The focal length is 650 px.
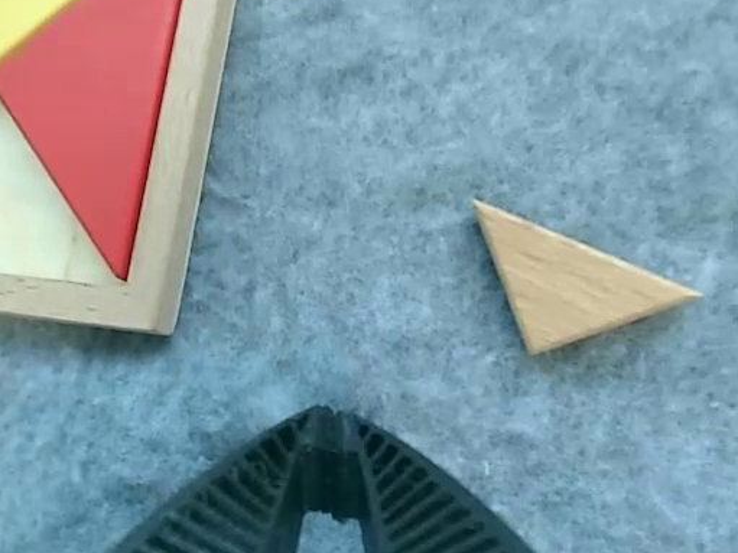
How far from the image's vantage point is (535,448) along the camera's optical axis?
0.429 feet

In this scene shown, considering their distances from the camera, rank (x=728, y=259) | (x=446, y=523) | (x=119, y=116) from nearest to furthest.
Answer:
(x=446, y=523), (x=728, y=259), (x=119, y=116)

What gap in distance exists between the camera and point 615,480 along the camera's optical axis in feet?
0.42

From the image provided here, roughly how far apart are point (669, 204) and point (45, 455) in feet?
0.48

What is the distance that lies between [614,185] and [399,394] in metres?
0.06

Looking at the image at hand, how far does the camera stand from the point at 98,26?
16.3cm

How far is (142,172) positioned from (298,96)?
0.133 ft

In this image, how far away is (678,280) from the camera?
0.13 meters

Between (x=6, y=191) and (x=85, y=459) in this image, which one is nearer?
(x=85, y=459)

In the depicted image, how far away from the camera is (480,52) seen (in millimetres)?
150

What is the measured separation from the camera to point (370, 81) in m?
0.15

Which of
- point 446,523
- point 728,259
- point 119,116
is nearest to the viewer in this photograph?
point 446,523

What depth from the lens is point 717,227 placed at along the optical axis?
132mm

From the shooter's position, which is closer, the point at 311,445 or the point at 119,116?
the point at 311,445

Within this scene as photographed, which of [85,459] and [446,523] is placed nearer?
[446,523]

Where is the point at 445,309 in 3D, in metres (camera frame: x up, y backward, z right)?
(-0.007, -0.139, 0.016)

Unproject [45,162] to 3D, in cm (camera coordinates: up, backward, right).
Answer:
(2.7, -15.7, -7.7)

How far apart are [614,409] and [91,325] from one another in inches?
4.52

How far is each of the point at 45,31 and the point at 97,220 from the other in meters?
0.05

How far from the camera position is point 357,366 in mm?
139

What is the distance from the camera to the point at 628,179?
13.7 cm

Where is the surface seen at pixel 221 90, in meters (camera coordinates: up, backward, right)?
(0.046, -0.162, -0.036)

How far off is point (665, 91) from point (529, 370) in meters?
0.07
